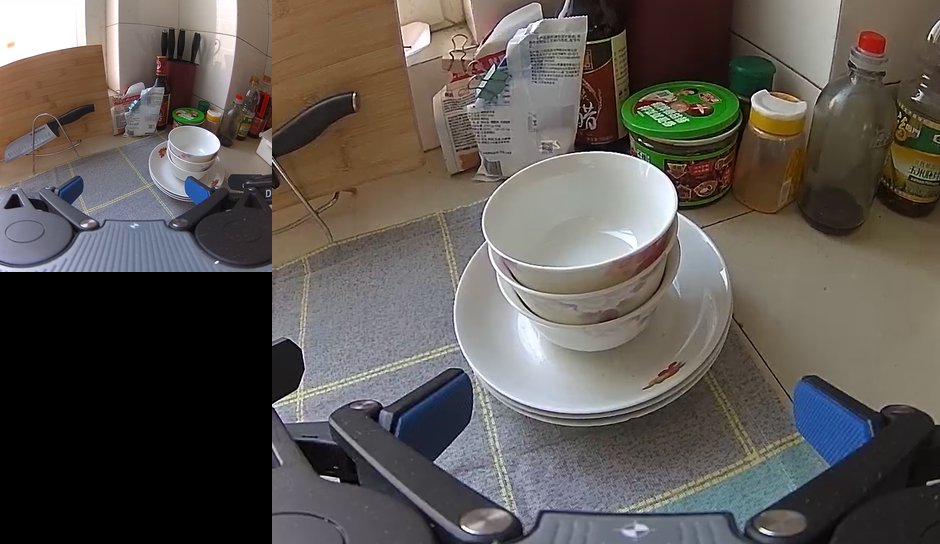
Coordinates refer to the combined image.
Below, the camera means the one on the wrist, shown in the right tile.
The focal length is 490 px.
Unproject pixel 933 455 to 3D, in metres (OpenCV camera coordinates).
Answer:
(0.061, 0.035, 0.074)

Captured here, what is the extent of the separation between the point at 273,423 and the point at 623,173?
0.250 metres

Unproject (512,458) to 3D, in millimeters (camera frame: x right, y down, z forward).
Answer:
(-58, 113, 285)

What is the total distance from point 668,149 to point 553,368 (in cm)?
19.8

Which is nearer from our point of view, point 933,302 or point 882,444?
point 882,444

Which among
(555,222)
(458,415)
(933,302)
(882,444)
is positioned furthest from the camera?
(933,302)

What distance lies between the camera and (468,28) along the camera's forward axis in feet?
1.657

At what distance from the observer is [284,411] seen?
310mm

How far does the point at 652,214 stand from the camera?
285 mm

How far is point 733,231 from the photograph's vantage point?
16.22 inches

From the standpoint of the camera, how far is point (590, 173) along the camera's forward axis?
12.00 inches

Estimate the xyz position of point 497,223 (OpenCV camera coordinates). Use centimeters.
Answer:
(-6.2, -2.7, 27.5)

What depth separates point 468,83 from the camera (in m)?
0.462

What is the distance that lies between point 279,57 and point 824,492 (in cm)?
48.5

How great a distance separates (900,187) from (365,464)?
0.464 meters

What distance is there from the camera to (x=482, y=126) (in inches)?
17.37

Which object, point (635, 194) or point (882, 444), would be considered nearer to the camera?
point (882, 444)

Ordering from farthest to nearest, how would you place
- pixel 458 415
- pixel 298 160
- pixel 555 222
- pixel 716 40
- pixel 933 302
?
pixel 716 40, pixel 298 160, pixel 933 302, pixel 555 222, pixel 458 415

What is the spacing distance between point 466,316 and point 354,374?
4.37 inches

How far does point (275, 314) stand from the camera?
0.377 m

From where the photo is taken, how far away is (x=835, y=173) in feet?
1.195

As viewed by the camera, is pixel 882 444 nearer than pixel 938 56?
Yes

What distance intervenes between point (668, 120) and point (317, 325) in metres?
0.340
